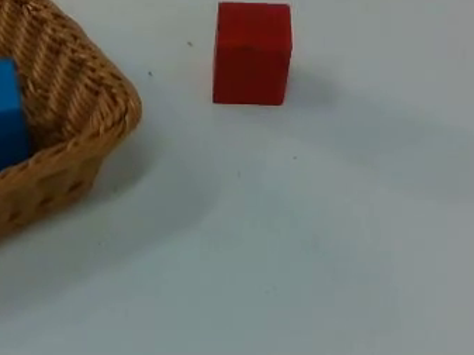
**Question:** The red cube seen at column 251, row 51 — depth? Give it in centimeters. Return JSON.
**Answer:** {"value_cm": 55.6}

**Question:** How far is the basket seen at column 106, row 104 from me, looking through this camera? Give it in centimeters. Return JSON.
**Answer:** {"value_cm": 50.8}

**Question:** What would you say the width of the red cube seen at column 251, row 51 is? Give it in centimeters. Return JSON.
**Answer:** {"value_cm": 4.9}

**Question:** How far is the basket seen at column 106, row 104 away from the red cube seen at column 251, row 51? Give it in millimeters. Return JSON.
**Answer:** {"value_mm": 113}

